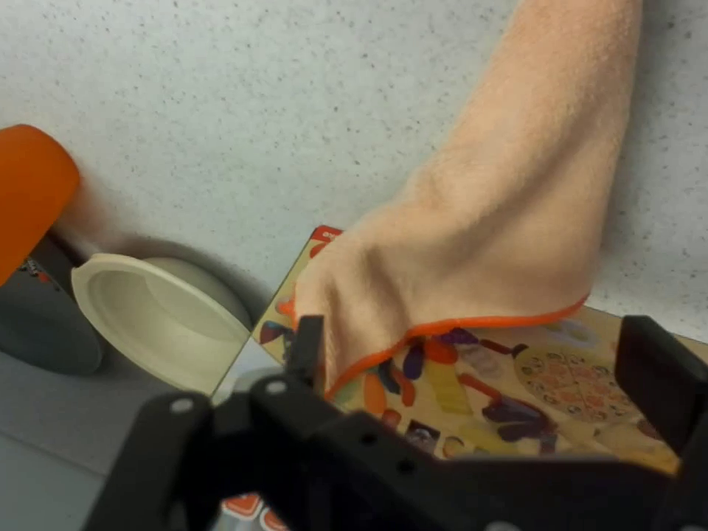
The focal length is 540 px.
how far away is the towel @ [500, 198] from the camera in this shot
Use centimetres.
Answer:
18.4
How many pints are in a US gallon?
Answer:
8 pints
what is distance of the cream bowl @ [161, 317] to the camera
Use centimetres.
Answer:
43.2
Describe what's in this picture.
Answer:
A dark gripper is over a peach cloth with orange trim that partly covers a colorful printed box on a speckled pale surface, with a cream bowl, a dark grey item and an orange object to the left.
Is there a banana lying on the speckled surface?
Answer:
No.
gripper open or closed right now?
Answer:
Open.
